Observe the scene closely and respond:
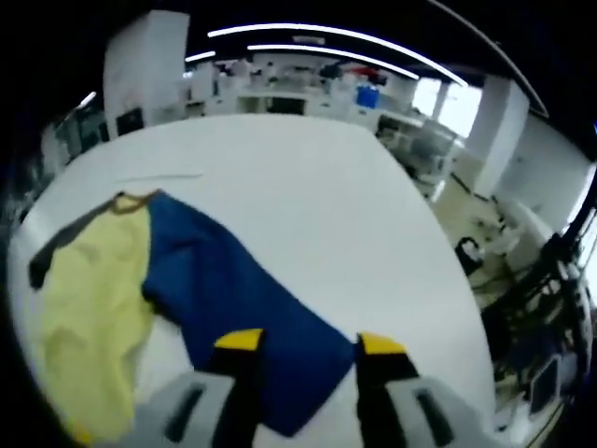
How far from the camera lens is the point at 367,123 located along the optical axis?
1.814 metres

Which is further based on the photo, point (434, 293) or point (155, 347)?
point (434, 293)

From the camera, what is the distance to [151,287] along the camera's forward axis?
139 mm

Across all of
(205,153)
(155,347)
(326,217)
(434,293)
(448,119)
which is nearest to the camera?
(155,347)

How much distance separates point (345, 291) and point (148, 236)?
0.256 meters

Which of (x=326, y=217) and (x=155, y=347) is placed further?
(x=326, y=217)

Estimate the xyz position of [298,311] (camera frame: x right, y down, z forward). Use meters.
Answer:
(-0.007, 0.061, 0.168)

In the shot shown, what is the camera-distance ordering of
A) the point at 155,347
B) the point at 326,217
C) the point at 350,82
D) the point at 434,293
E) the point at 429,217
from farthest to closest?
the point at 350,82 → the point at 429,217 → the point at 326,217 → the point at 434,293 → the point at 155,347

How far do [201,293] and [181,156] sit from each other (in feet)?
1.327

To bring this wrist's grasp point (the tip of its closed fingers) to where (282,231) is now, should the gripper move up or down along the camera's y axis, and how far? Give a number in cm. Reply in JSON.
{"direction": "up", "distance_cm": 6.8}

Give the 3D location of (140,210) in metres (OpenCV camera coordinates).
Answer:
(-0.268, -0.052, 0.229)

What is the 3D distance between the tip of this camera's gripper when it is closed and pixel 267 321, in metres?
0.056

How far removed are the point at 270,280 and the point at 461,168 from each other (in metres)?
3.942

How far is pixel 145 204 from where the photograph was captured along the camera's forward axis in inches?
9.37

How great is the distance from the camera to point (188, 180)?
12.04 inches

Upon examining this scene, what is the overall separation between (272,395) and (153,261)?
0.600 feet

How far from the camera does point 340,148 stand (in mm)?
476

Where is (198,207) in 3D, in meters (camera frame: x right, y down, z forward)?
(-0.159, -0.051, 0.254)

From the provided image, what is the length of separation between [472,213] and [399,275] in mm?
3011

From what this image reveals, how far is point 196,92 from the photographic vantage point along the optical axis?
1.493 m

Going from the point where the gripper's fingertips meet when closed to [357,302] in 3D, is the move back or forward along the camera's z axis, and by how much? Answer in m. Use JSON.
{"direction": "forward", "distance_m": 0.054}

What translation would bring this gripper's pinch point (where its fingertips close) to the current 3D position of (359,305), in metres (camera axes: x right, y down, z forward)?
(0.041, 0.006, 0.052)

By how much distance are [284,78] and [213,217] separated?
19.415 feet

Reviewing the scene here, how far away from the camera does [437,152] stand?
5.452 ft

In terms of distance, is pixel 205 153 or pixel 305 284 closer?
pixel 305 284

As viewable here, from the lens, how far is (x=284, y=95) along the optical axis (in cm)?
174.4

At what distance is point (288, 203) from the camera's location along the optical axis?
0.279 meters
